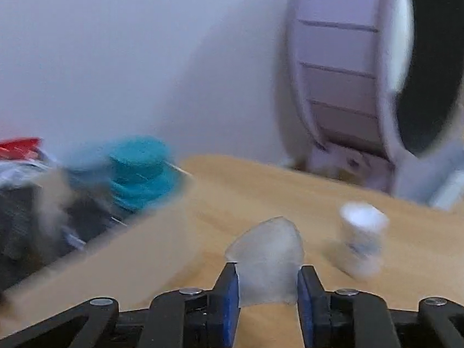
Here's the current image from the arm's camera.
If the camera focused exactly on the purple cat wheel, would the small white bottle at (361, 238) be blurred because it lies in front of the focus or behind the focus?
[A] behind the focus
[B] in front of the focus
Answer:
B
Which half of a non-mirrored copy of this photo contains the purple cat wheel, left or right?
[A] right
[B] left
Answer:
A
